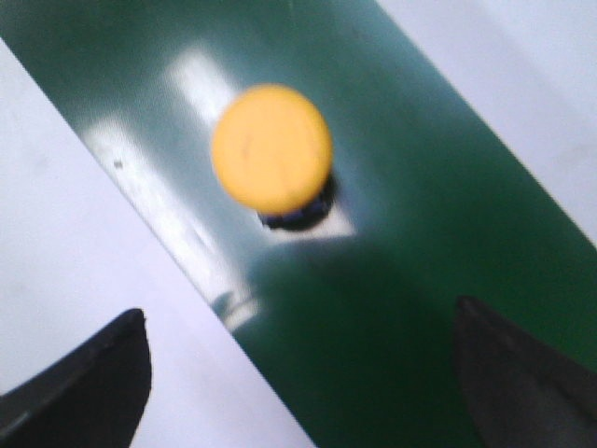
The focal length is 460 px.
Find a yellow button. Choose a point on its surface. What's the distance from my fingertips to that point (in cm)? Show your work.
Where the fingertips would meet: pixel (307, 339), depth ≈ 11.7 cm
Yellow button: pixel (272, 139), depth ≈ 13.7 cm
Ahead = object depth − fingertip depth = 13.7 − 11.7 = 2.0 cm
Right of the fingertips ≈ -1.0 cm
Down from the fingertips ≈ -5.4 cm
Total distance = √(ahead² + right² + down²) = √(2.0² + (-1.0)² + (-5.4)²) = 5.8 cm
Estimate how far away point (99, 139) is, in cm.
22.2
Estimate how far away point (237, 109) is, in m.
0.141
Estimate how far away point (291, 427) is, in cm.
27.3
